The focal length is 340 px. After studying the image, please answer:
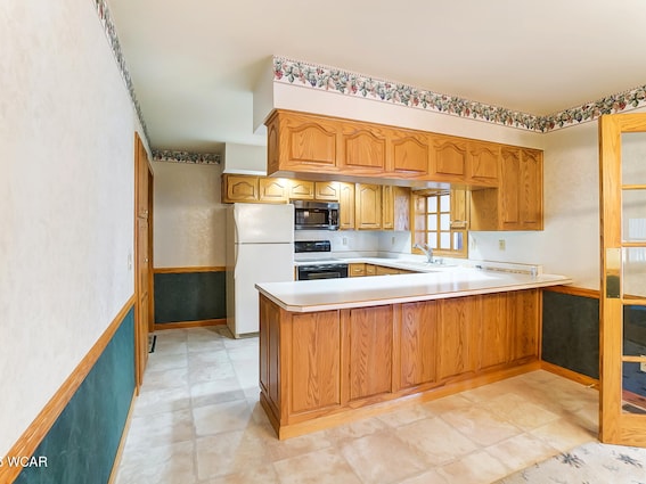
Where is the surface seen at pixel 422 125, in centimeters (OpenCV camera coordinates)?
(80, -93, 270)

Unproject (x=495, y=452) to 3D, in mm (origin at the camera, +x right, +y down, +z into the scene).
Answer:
(1026, 1257, 2001)

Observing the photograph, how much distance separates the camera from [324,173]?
2.38 meters

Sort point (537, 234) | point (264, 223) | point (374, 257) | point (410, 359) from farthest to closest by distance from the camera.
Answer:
point (374, 257) > point (264, 223) > point (537, 234) > point (410, 359)

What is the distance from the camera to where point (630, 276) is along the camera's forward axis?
2159 millimetres

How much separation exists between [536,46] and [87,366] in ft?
9.46

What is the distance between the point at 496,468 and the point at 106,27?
3.08 m

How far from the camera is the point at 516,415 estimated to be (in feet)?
7.94

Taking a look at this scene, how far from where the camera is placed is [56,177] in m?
1.03

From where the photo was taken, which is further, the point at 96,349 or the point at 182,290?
the point at 182,290

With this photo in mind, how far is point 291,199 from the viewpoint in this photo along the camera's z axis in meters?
4.66

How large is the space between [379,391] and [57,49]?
8.27 ft

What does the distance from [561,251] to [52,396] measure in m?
3.77

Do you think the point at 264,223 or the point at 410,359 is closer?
the point at 410,359

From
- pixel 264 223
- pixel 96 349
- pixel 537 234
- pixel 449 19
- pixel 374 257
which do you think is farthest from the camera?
pixel 374 257

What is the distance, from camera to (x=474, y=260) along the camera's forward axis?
3878 millimetres

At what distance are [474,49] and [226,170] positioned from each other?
121 inches

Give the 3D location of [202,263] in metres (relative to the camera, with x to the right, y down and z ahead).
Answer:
(-1.73, 0.31, 4.84)

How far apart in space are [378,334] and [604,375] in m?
1.43

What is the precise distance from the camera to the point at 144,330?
129 inches

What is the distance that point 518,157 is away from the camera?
324cm

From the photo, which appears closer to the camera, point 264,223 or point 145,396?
point 145,396

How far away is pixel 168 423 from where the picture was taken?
92.3 inches
